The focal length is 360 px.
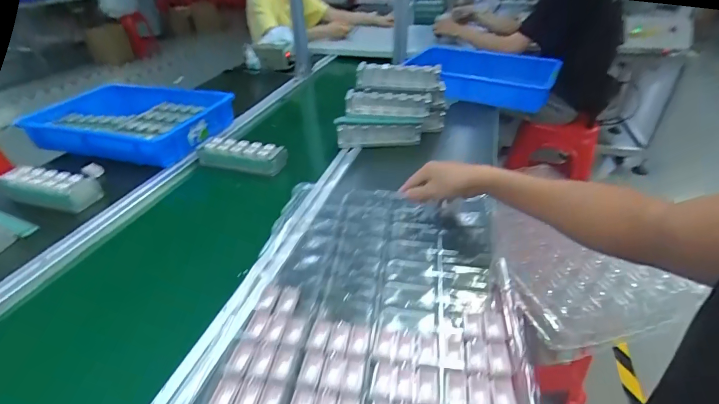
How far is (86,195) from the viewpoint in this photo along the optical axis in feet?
2.208

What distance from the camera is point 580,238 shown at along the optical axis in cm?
46.7

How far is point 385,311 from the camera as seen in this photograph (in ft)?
1.532

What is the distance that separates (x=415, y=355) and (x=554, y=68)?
100.8cm

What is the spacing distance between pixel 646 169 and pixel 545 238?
5.917ft

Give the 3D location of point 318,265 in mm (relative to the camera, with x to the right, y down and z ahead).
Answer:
(-62, 96, 543)

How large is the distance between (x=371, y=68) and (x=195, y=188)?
48.6 cm

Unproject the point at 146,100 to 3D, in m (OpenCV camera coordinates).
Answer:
(-0.621, -0.297, 1.061)

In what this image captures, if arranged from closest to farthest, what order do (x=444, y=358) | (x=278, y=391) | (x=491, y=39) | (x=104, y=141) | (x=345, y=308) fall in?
1. (x=278, y=391)
2. (x=444, y=358)
3. (x=345, y=308)
4. (x=104, y=141)
5. (x=491, y=39)

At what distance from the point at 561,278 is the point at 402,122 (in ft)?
1.576

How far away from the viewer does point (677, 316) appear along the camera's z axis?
0.694 m

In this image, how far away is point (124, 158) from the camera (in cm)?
79.8

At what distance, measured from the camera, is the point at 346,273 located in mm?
528

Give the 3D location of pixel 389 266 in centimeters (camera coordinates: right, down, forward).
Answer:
(4.4, 9.3, 52.5)

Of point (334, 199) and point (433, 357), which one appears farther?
point (334, 199)

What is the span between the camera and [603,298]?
2.326 ft

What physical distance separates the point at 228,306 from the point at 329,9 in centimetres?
176.8

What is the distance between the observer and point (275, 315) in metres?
0.455

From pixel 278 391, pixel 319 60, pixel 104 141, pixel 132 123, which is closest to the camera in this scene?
pixel 278 391

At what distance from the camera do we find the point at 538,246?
0.844 meters

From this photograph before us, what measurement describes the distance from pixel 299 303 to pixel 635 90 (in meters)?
2.430

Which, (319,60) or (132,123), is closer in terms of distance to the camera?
(132,123)

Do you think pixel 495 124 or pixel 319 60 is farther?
pixel 319 60
